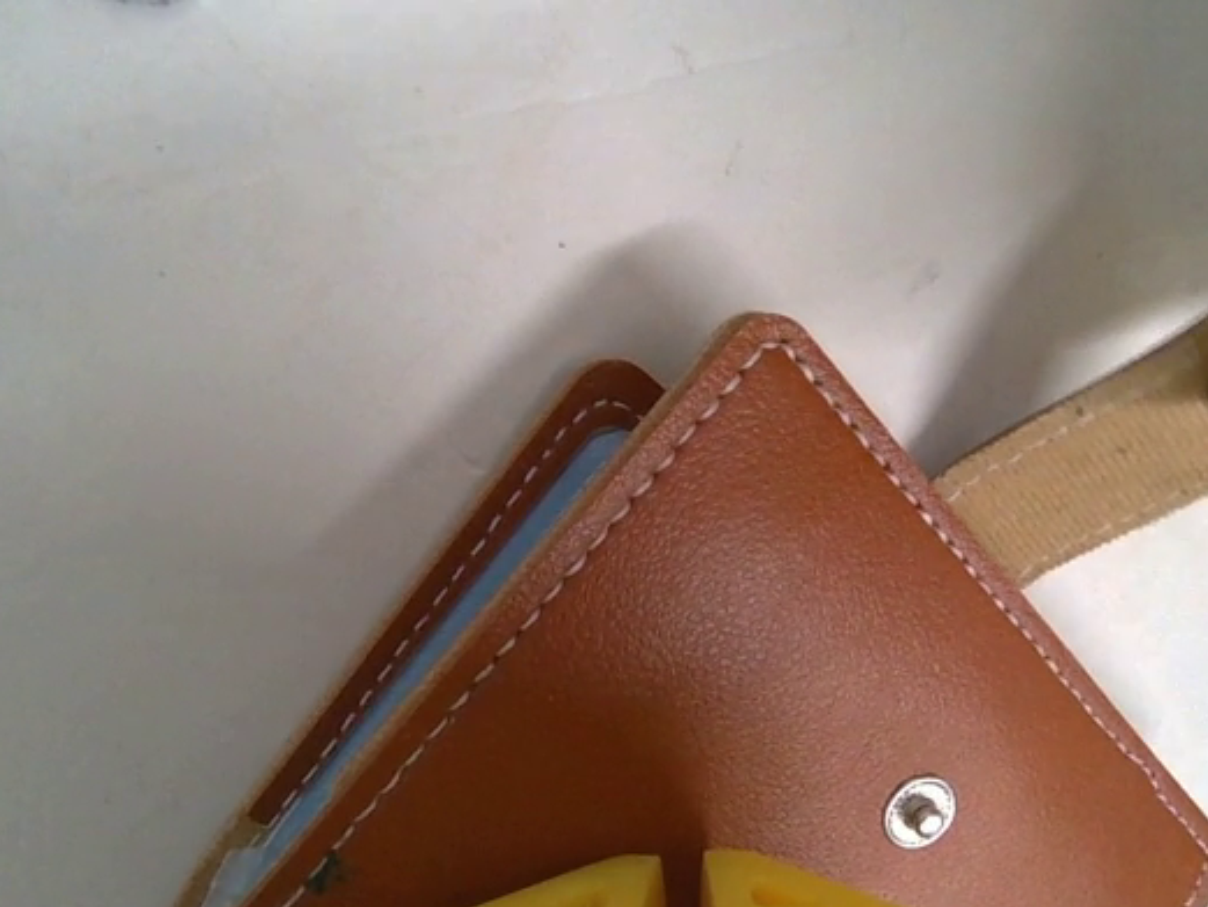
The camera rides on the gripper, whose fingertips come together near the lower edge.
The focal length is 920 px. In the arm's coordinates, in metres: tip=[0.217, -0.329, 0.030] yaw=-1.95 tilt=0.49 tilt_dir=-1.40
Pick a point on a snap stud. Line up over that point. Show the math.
Snap stud: at (921, 813)
Going straight down, the gripper lands at: (677, 895)
Gap right in the picture ≈ 0.027 m
Gap up in the picture ≈ 0.004 m
Picture right, in the arm's axes = (cos(yaw), sin(yaw)) = (cos(-1.95), sin(-1.95)) = (-0.370, -0.929)
Picture up, in the arm's axes = (-sin(yaw), cos(yaw)) = (0.929, -0.370)
Move = gap right * picture right + gap up * picture up = 0.027 * (-0.370, -0.929) + 0.004 * (0.929, -0.370) = (-0.006, -0.027) m
New position = tip + move = (0.217, -0.329) + (-0.006, -0.027) = (0.211, -0.356) m
Distance to move = sqrt((-0.006)^2 + (-0.027)^2) = 0.028 m
Lined up to begin with (within 0.02 m)? 0.028 >= 0.02, so no
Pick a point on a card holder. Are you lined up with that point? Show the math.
Card holder: at (777, 627)
Going straight down, the gripper lands at: (677, 895)
Gap right in the picture ≈ 0.009 m
Gap up in the picture ≈ 0.028 m
Picture right, in the arm's axes = (cos(yaw), sin(yaw)) = (cos(-1.95), sin(-1.95)) = (-0.370, -0.929)
Picture up, in the arm's axes = (-sin(yaw), cos(yaw)) = (0.929, -0.370)
Move = gap right * picture right + gap up * picture up = 0.009 * (-0.370, -0.929) + 0.028 * (0.929, -0.370) = (0.023, -0.019) m
New position = tip + move = (0.217, -0.329) + (0.023, -0.019) = (0.240, -0.348) m
Distance to move = sqrt(0.023^2 + (-0.019)^2) = 0.030 m
Lined up (within 0.02 m)? 0.030 >= 0.02, so no
